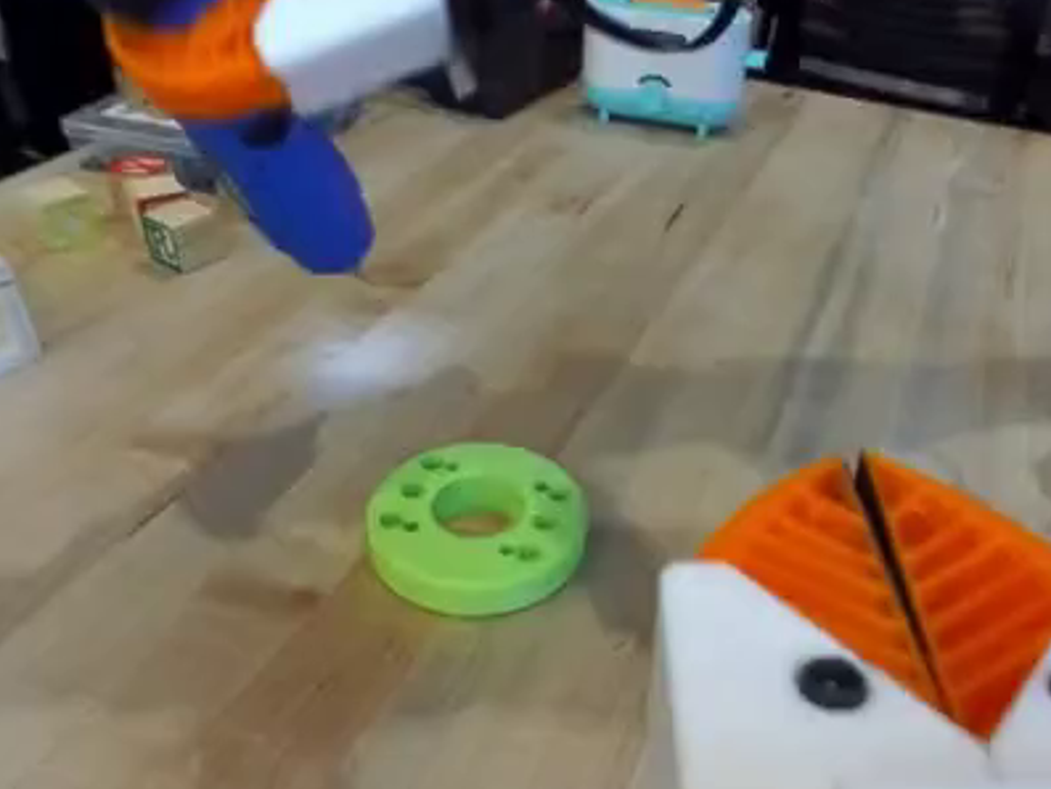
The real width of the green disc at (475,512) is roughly 8.5 cm.
